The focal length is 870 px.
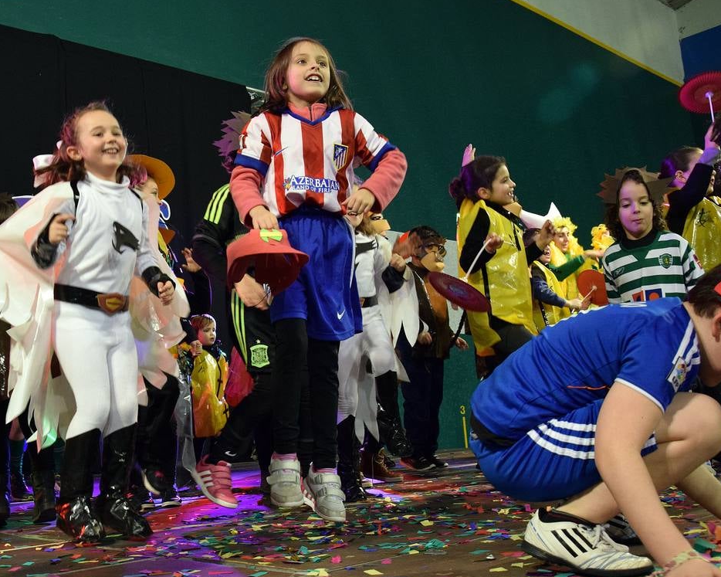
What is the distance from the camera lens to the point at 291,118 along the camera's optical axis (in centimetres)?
314

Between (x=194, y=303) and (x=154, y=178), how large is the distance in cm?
68

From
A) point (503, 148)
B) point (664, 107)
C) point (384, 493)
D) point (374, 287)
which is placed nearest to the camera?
point (384, 493)

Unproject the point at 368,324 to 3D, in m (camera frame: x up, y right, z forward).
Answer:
(-0.18, 0.04, 4.36)

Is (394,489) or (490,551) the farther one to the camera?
(394,489)

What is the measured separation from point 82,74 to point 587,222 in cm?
721

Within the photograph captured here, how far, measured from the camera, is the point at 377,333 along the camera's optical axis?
435 centimetres

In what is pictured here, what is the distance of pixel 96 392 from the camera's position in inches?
106

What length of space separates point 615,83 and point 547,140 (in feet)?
6.92

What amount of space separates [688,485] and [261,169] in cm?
186

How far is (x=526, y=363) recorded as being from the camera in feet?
6.29

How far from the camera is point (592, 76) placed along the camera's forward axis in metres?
12.1

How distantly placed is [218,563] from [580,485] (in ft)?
2.86

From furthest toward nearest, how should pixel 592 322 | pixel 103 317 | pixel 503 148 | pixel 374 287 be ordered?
pixel 503 148
pixel 374 287
pixel 103 317
pixel 592 322

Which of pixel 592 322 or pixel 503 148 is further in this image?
pixel 503 148

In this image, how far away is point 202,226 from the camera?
145 inches

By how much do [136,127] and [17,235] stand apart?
4.23 meters

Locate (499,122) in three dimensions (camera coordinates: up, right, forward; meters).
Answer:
(2.00, 1.68, 10.51)

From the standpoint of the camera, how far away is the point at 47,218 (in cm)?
274

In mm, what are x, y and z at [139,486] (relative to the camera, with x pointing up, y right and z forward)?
(-877, -982, 3840)

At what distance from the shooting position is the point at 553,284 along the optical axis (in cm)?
645

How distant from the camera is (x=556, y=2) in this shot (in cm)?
1159

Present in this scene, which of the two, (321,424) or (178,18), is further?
(178,18)
